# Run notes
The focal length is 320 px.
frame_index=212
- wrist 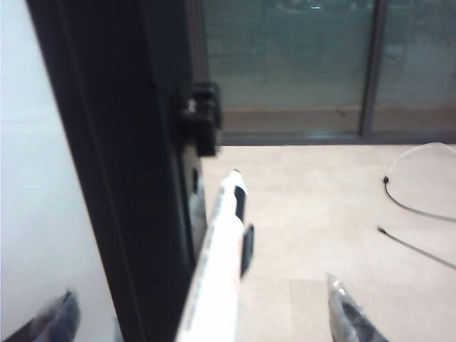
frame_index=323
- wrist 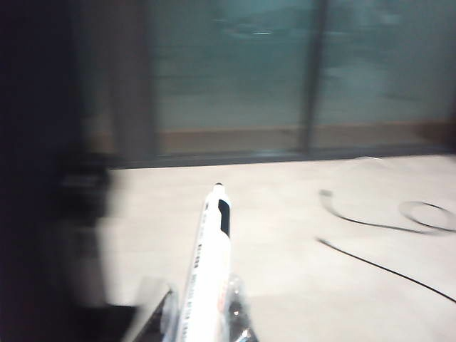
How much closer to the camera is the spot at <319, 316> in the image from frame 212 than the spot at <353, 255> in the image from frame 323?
1.31 metres
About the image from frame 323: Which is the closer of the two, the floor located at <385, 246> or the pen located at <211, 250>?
the pen
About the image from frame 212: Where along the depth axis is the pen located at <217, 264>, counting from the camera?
0.10 metres
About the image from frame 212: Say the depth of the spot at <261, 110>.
2.04 metres
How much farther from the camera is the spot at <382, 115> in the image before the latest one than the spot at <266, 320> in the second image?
0.96 metres
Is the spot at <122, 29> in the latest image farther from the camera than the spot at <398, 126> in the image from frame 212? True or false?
false
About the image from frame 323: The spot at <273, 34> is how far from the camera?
1.87 metres
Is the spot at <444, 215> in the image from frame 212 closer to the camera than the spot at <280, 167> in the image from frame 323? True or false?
true
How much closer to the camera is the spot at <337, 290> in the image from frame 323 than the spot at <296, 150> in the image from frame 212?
0.91 metres
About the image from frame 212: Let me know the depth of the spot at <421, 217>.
1.49 metres
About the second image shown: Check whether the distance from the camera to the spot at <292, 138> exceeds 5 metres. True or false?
false
